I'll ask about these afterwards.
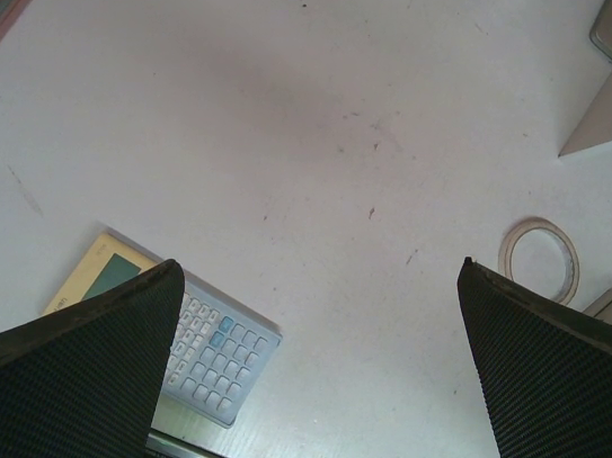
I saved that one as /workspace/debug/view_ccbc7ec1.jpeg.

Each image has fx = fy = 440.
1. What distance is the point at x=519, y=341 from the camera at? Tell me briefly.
103 mm from the camera.
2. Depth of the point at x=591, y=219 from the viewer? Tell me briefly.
I'd estimate 464 mm.
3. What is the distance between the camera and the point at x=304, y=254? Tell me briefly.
The depth is 385 mm.
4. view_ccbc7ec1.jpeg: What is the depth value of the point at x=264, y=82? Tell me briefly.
It's 389 mm away.
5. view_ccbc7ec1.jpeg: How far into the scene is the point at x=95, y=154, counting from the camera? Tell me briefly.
Approximately 351 mm.
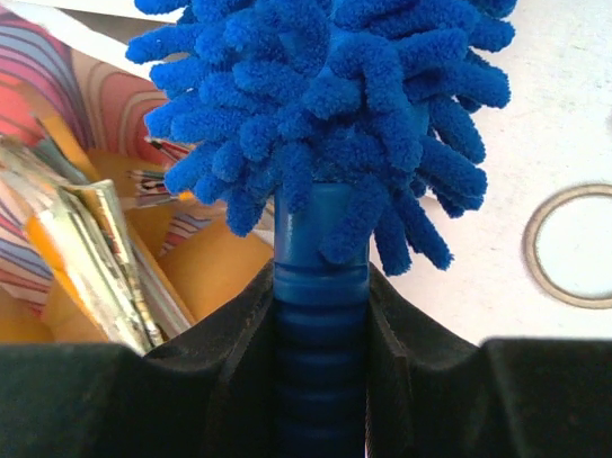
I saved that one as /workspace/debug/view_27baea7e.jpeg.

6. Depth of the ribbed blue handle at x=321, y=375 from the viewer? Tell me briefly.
The ribbed blue handle at x=321, y=375 sits about 103 mm away.
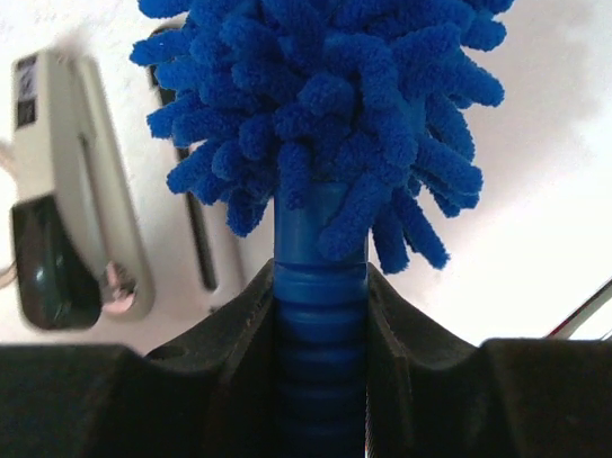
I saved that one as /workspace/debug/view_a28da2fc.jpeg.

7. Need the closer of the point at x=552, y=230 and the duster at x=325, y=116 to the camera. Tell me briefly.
It's the duster at x=325, y=116.
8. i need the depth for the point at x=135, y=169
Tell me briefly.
Roughly 256 mm from the viewpoint.
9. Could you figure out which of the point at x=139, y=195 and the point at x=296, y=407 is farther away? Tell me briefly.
The point at x=139, y=195 lies farther out.
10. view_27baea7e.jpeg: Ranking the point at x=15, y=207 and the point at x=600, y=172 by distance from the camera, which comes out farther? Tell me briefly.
It would be the point at x=15, y=207.
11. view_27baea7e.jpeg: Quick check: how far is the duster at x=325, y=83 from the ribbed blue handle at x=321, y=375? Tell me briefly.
roughly 65 mm
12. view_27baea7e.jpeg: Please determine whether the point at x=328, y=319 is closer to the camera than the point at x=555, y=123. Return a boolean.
True
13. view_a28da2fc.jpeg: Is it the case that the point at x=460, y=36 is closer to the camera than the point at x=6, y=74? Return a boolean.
True
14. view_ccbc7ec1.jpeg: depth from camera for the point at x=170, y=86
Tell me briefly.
Roughly 370 mm.
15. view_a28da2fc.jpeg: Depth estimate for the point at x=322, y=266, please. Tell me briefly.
Looks like 108 mm.
